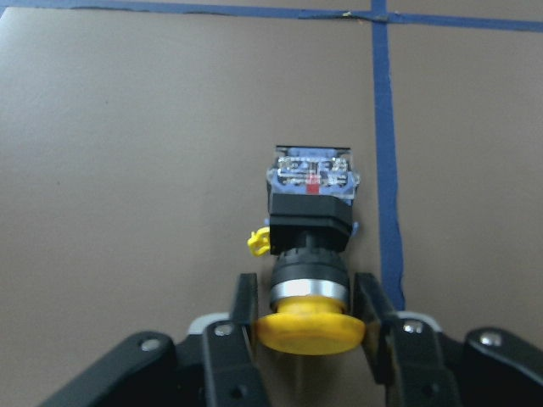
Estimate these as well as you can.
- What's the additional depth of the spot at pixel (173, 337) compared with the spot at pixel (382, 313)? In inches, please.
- Roughly 1.3 inches farther from the camera.
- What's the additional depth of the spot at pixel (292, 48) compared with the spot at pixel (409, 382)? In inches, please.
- Roughly 6.0 inches farther from the camera.
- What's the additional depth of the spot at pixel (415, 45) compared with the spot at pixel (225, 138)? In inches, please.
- Roughly 1.3 inches farther from the camera.
